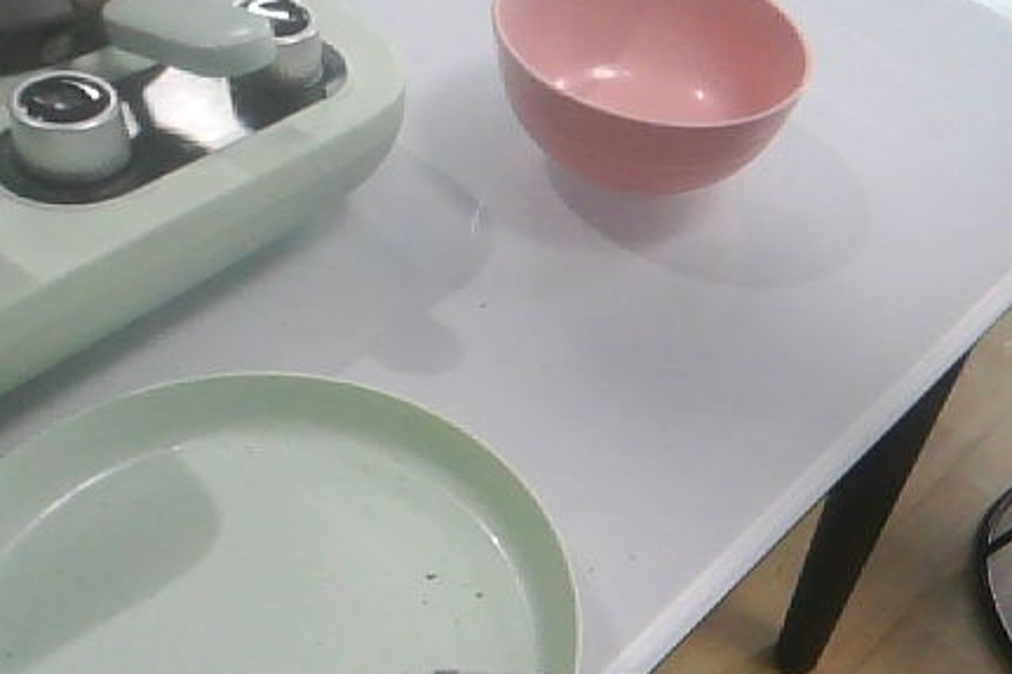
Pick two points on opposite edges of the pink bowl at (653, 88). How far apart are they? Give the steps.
True span: about 13.1 cm
Edges: (506, 90), (801, 90)
Apparent span = 801 - 506 = 295 px
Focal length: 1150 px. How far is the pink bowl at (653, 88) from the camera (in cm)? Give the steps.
Depth = focal length * true span / apparent span = 1150 * 13.1 / 295 = 51.1 cm
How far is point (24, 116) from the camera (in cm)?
35.2
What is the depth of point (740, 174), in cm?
53.1
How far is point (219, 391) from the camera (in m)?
0.38
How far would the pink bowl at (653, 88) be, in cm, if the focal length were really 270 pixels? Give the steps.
Depth = focal length * true span / apparent span = 270 * 13.1 / 295 = 12.0 cm
